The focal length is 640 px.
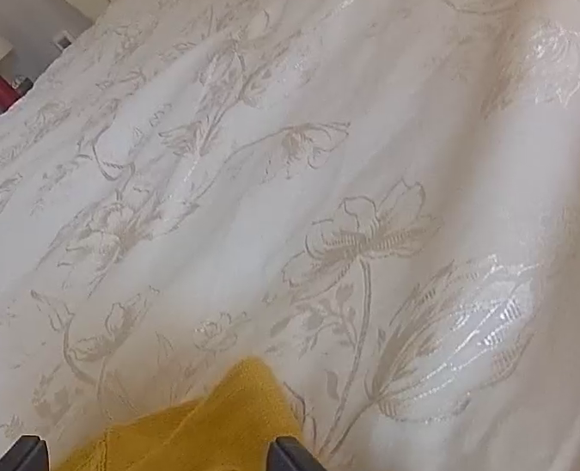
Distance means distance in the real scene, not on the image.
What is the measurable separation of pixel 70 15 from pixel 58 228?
133.7cm

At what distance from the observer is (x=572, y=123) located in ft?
0.758

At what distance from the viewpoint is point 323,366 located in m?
0.221

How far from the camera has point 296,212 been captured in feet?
0.991

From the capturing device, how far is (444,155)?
10.40 inches

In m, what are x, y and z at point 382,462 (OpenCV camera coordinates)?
(0.029, 0.065, 0.177)

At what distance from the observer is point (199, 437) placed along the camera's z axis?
0.198 meters

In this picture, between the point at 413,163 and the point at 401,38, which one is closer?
the point at 413,163

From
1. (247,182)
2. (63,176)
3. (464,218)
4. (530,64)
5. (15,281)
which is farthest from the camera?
(63,176)

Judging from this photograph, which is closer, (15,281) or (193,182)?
(193,182)

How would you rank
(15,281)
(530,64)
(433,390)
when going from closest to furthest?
1. (433,390)
2. (530,64)
3. (15,281)

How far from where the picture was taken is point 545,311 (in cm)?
18.4

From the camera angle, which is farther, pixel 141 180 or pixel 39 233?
pixel 39 233

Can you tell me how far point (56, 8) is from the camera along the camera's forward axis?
61.69 inches

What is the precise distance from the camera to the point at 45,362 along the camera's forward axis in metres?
0.329

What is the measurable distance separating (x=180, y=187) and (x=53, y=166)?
0.238m

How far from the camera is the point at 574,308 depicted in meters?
0.178

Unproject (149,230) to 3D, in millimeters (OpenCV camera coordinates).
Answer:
(-81, -3, 366)

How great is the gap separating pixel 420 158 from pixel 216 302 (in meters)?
0.111

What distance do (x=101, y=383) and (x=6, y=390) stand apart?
0.084 m

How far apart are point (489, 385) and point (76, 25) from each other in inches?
66.12

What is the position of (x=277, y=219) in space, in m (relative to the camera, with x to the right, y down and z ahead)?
(-0.006, -0.008, 0.306)

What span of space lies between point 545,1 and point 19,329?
35.4 centimetres
